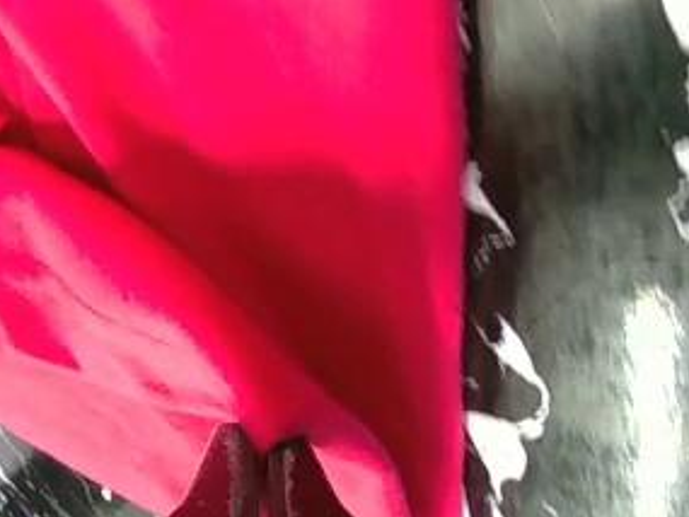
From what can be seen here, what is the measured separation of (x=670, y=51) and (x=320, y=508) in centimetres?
6.8

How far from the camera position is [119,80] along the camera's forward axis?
169 mm

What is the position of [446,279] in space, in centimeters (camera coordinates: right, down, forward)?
(1.6, 0.4, 15.7)

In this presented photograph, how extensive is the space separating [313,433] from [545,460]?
0.196ft

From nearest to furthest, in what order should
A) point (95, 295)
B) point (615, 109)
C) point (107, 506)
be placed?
point (615, 109) → point (95, 295) → point (107, 506)

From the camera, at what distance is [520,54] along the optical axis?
0.13 metres

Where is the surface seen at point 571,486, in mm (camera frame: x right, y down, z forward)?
(44, 45, 185)

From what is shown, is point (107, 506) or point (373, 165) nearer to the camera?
point (373, 165)

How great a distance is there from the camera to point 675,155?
0.13 m

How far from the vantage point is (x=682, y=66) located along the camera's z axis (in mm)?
118

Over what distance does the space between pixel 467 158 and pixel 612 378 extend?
0.148ft

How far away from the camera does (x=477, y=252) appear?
0.16 m

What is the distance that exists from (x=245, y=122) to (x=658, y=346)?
0.07 metres

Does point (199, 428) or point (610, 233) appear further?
point (199, 428)

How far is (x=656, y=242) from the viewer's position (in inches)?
5.37

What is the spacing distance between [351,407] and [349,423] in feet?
0.11

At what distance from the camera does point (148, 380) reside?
0.17 metres

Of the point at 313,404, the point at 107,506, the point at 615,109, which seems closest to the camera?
the point at 615,109

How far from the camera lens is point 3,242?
0.610ft

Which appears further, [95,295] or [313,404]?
[95,295]

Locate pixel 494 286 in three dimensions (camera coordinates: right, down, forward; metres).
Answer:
(0.025, 0.005, 0.162)

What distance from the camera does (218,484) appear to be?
0.11 metres

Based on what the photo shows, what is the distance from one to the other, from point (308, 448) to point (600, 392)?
60 millimetres
